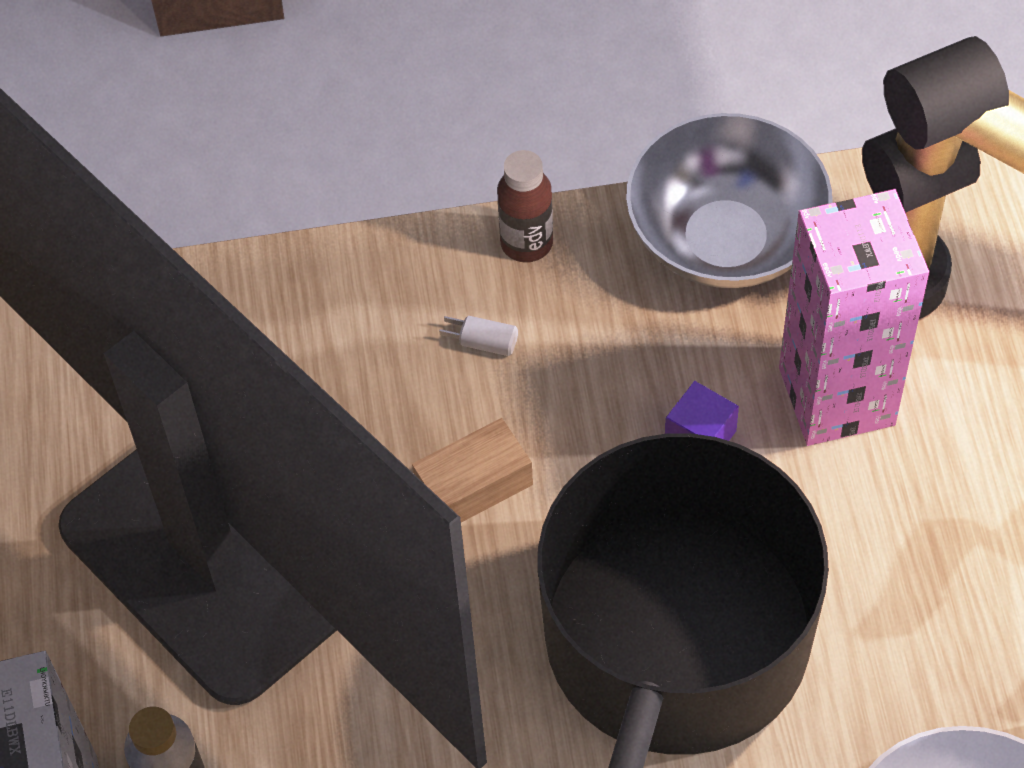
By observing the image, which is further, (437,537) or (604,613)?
(604,613)

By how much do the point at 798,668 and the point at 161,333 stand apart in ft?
1.64

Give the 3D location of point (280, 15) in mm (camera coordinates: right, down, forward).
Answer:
(-310, -494, 3129)

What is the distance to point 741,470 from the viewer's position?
1670 mm

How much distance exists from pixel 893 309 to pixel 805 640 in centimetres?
24.2

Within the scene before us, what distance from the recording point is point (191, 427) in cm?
153.8

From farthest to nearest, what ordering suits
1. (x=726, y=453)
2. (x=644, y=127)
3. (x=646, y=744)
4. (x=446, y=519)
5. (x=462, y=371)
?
1. (x=644, y=127)
2. (x=462, y=371)
3. (x=726, y=453)
4. (x=646, y=744)
5. (x=446, y=519)

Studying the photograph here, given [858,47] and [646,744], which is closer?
[646,744]

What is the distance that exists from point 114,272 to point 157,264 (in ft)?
0.32

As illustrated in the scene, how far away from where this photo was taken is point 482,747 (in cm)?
154.2

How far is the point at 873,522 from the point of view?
68.62 inches

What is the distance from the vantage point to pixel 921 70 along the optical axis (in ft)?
5.25

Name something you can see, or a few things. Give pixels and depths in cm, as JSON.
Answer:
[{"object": "box", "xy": [851, 316], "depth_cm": 162.9}, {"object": "monitor", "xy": [229, 464], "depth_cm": 155.7}]

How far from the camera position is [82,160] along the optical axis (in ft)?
9.94

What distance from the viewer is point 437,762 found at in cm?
165.6

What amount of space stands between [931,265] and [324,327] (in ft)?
1.57

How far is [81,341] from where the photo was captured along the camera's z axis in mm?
1662

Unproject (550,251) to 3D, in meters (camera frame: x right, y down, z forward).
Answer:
(0.031, -0.107, 1.879)
